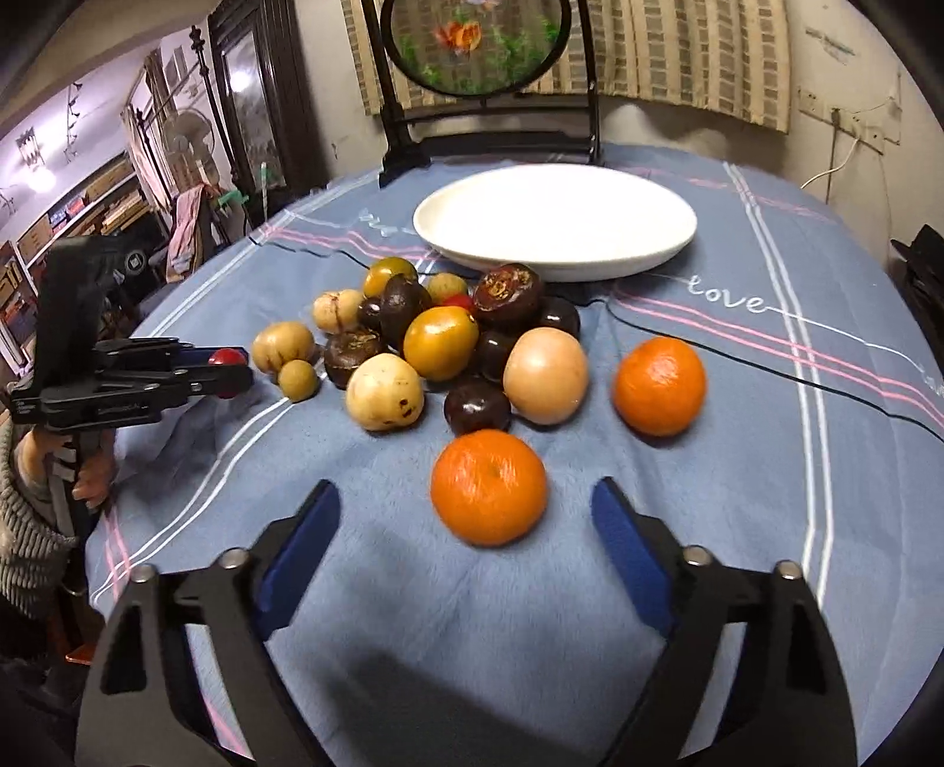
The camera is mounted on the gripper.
which way does the orange @ <489, 480> move in the image to get to the white oval plate @ <572, 222>, up or down?

Up.

If someone dragged the orange @ <489, 480> to the white oval plate @ <572, 222>, would that drag bring the object closer to the camera or farther from it?

Farther.

Is the orange @ <489, 480> narrower than 30 mm or not? Write 1 for yes and 0 for no.

0

